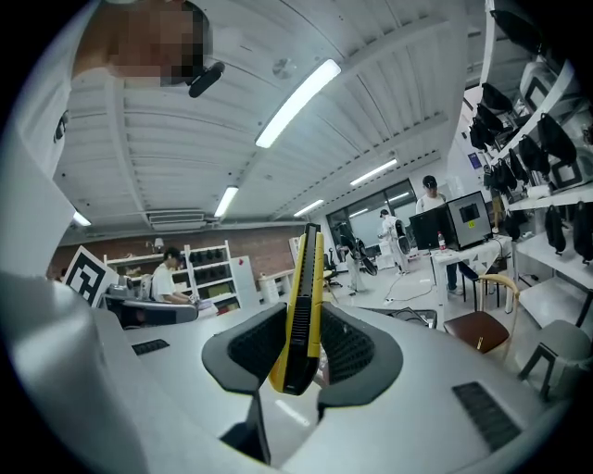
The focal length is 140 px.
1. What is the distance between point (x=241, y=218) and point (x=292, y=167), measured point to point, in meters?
2.76
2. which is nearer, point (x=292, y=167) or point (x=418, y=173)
point (x=292, y=167)
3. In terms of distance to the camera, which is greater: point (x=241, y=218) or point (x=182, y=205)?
point (x=241, y=218)
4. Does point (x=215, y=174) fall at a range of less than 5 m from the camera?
Yep
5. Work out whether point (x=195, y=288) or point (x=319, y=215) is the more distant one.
point (x=319, y=215)
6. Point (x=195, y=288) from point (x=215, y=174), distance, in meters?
2.53
